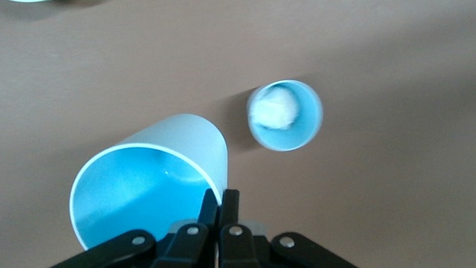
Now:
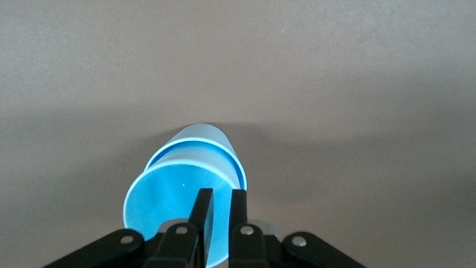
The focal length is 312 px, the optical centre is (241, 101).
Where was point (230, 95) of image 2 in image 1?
[286, 60]
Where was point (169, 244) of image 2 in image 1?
on the gripper
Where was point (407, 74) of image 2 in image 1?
[410, 26]
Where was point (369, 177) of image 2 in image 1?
[393, 106]
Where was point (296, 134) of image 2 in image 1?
[336, 82]
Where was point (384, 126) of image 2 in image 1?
[398, 67]
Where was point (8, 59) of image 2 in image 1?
[118, 57]
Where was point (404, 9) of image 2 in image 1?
out of view
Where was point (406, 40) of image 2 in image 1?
[407, 1]
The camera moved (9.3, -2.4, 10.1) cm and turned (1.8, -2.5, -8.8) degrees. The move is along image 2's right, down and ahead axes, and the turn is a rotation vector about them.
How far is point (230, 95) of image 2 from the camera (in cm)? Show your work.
Match in image 1: (286, 60)
Lens distortion: small
Without the rotation = (286, 60) rotated by (-1.8, 2.5, 8.8) degrees = (305, 78)
Shift in x = 305 - 230 = 75 px
Pixels from centre = 305 - 241 = 64 px
Depth = (focal length · move right - pixels from centre · move ahead) / shift = (312 · 9.3 - 64 · 10.1) / 75 = (2901.6 - 646.4) / 75 = 2255.2 / 75 = 30.1 cm
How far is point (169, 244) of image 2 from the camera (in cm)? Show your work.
Match in image 1: it moves with the camera, so can't triangulate
Depth ≈ 10.9 cm
